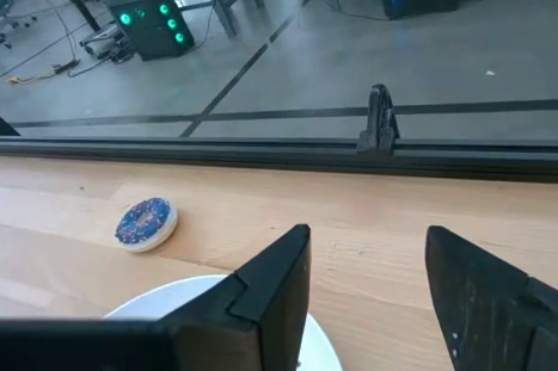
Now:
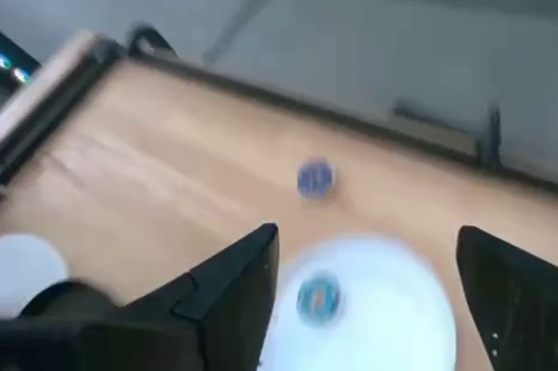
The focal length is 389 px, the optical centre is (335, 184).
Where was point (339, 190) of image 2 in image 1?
[180, 230]
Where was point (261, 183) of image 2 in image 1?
[69, 249]
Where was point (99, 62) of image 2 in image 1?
out of view
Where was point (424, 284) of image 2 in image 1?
hidden
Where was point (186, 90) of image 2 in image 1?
[10, 166]
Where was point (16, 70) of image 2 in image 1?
out of view
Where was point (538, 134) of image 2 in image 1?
hidden
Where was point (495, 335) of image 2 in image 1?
on the gripper
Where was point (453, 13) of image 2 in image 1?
hidden
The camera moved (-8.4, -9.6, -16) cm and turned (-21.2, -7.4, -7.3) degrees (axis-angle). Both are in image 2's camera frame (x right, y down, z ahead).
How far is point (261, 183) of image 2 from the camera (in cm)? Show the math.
Match in image 1: (69, 249)
Lens distortion: small
With the camera's turn undone = (69, 249) rotated by (21.2, 7.4, 7.3) degrees = (136, 74)
Parallax in x = 136 - 261 = -125 px
Pixels from centre = 136 - 335 = -199 px
Depth = (focal length × move right - pixels from centre × move ahead) / parallax = (389 × (-8.4) - (-199) × (-16)) / (-125) = (-3267.6 - 3184) / (-125) = -6451.6 / (-125) = 51.6 cm
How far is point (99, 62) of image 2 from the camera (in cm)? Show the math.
Match in image 1: out of view, so can't triangulate
Depth by eye ≈ 73.2 cm
